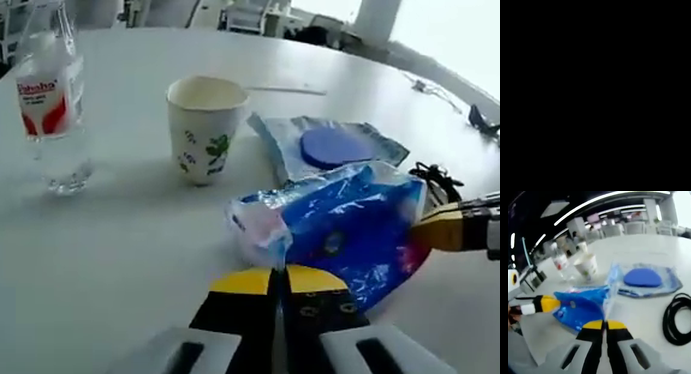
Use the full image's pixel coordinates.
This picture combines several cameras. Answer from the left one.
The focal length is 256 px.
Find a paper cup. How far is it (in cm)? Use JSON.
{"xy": [200, 127], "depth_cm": 18.2}
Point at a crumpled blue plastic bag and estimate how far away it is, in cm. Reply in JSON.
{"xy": [343, 233], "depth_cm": 14.5}
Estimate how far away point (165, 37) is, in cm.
66.7
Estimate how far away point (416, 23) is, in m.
2.104
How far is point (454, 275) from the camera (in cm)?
19.6
